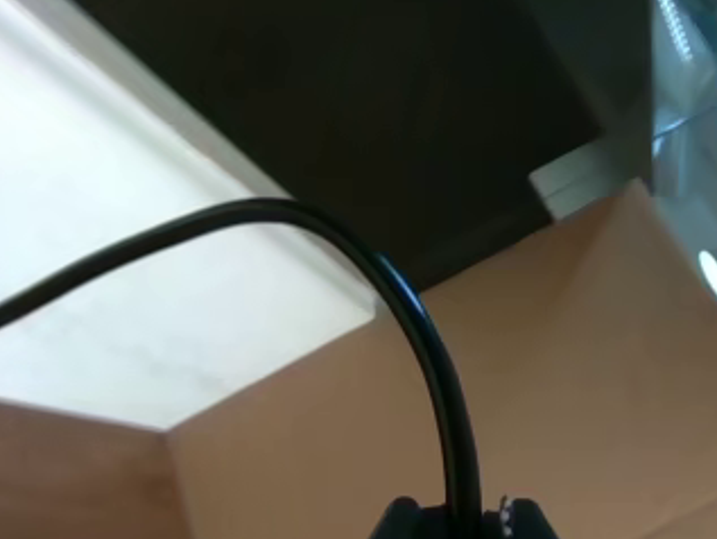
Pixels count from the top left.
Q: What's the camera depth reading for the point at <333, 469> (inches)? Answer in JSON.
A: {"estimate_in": 39.4}
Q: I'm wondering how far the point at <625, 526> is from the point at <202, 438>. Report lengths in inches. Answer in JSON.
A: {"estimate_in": 23.4}
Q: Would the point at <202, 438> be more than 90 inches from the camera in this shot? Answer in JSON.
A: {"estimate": false}
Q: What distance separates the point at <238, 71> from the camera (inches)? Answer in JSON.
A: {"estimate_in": 30.3}
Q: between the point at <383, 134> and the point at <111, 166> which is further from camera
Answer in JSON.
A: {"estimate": "point at <383, 134>"}
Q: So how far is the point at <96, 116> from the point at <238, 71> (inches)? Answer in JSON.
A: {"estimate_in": 9.2}
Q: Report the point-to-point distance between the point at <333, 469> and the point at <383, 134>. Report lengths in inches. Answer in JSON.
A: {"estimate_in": 17.8}
